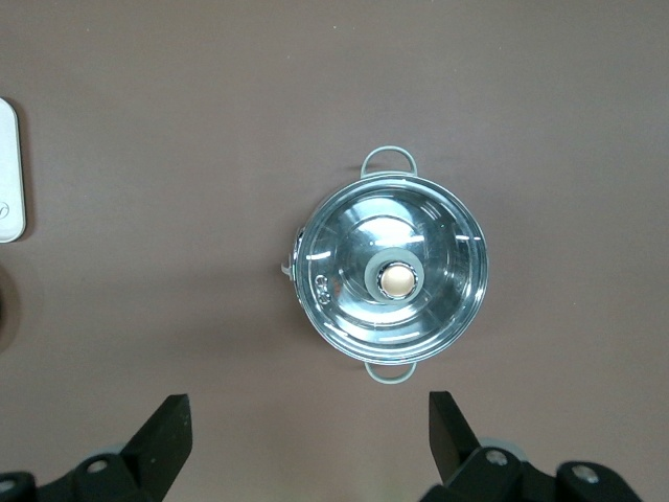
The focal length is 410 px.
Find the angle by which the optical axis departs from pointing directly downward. ~7 degrees
